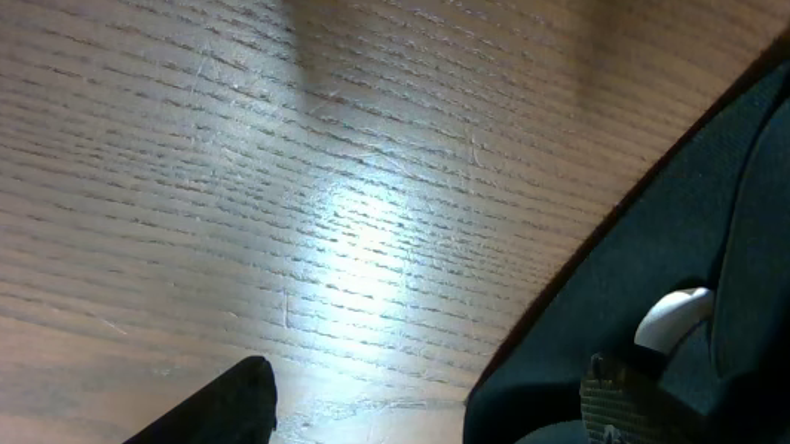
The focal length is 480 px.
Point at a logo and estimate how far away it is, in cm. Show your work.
Position in the image: (674, 317)
Edge pixels: (644, 347), (705, 288)
Span in pixels = √((705 − 644)² + (347 − 288)²) = 85 px
Physical span ≈ 2.9 cm
Distance from the camera = focal length × physical span / span in pixels = 480 × 2.9 / 85 = 16.4 cm
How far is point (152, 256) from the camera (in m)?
0.139
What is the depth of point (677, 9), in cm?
11.2
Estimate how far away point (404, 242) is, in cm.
14.4
